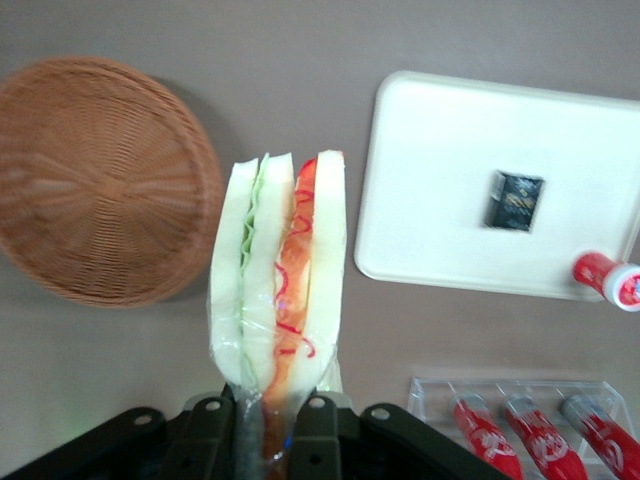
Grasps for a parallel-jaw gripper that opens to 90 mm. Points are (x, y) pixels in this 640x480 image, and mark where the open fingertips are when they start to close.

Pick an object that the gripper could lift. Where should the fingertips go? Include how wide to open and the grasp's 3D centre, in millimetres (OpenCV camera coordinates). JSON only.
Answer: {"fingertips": [[505, 233], [519, 168]], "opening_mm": 86, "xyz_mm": [251, -57, 510]}

